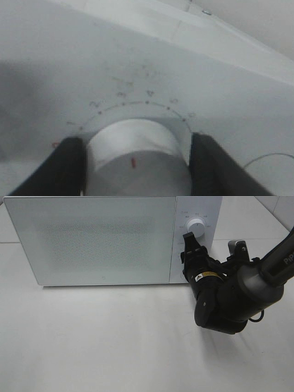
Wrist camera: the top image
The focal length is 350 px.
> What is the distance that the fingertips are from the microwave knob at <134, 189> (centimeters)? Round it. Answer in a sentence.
The straight-line distance between the gripper tips and the microwave knob at <134, 189> is 1 cm.
